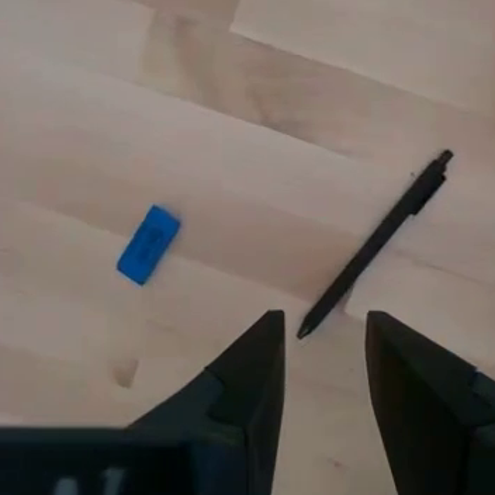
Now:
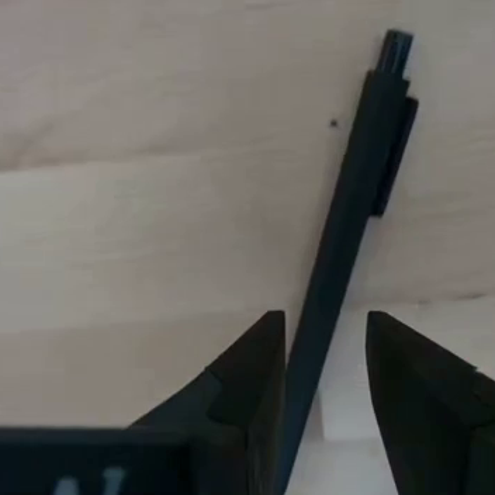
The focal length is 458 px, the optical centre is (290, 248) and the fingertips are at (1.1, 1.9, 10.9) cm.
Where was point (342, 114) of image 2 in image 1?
[416, 171]
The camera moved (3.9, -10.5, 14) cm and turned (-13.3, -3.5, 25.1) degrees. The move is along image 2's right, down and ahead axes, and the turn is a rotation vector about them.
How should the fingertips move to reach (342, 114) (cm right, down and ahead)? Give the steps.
In image 1: (416, 171)
Lens distortion: small
With the camera's turn undone = (416, 171) rotated by (13.3, 3.5, -25.1) degrees = (384, -3)
Shift in y = -3 - 114 = -117 px
Pixels from centre = -3 - 248 = -251 px
Depth = (focal length · move down - pixels from centre · move ahead) / shift = (458 · (-10.5) - (-251) · 14) / (-117) = (-4809 - (-3514)) / (-117) = -1295 / (-117) = 11.1 cm
Right of the camera = (x - centre x) · depth / focal length = (342 - 290) · 11.1 / 458 = 1.3 cm
Down from the camera = (y - centre y) · depth / focal length = (114 - 248) · 11.1 / 458 = -3.2 cm
Offset = (right, down, depth) - fingertips = (1.3, -3.2, 11.1) - (1.1, 1.9, 10.9) = (0.2, -5.1, 0.2) cm
Would the fingertips close on that exact spot? no
